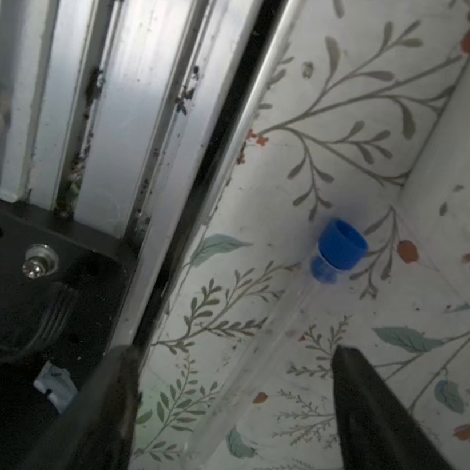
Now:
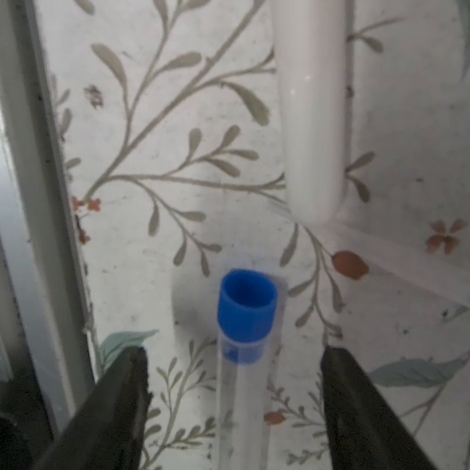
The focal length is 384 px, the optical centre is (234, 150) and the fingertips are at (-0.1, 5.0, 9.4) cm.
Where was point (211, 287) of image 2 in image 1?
[310, 229]
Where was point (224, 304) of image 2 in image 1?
[333, 237]
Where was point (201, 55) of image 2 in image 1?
[394, 76]
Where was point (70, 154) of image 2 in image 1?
[267, 100]
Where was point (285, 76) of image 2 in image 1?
[453, 119]
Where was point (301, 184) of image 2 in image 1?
[421, 188]
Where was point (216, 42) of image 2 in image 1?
[408, 73]
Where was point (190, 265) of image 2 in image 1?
[303, 209]
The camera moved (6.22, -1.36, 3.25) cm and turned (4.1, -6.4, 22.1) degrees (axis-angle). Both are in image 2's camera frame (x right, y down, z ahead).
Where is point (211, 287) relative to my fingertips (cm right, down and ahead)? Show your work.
Match in image 1: (310, 229)
Lens distortion: small
Corrected for the turn = (310, 229) rotated by (-4.1, 6.4, -22.1) degrees = (387, 216)
Disparity in x = 387 - 211 = 176 px
Pixels from centre = 387 - 234 = 153 px
Depth = (focal length * move right - pixels from centre * move ahead) / disparity = (384 * 6.22 - 153 * 3.25) / 176 = (2388.48 - 497.25) / 176 = 1891.23 / 176 = 10.7 cm
Right of the camera: about -0.6 cm
Down from the camera: about 3.6 cm
Offset = (right, down, depth) - fingertips = (-0.6, 3.6, 10.7) - (-0.1, 5.0, 9.4) = (-0.5, -1.4, 1.3) cm
Is that point where the fingertips would close? no
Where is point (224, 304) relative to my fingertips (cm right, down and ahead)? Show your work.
Match in image 1: (333, 237)
Lens distortion: small
Corrected for the turn = (333, 237) rotated by (-4.1, 6.4, -22.1) degrees = (414, 215)
Disparity in x = 414 - 224 = 190 px
Pixels from centre = 414 - 234 = 180 px
Depth = (focal length * move right - pixels from centre * move ahead) / disparity = (384 * 6.22 - 180 * 3.25) / 190 = (2388.48 - 585) / 190 = 1803.48 / 190 = 9.5 cm
Right of the camera: about -0.3 cm
Down from the camera: about 3.5 cm
Offset = (right, down, depth) - fingertips = (-0.3, 3.5, 9.5) - (-0.1, 5.0, 9.4) = (-0.2, -1.5, 0.1) cm
Is that point where the fingertips would close? maybe
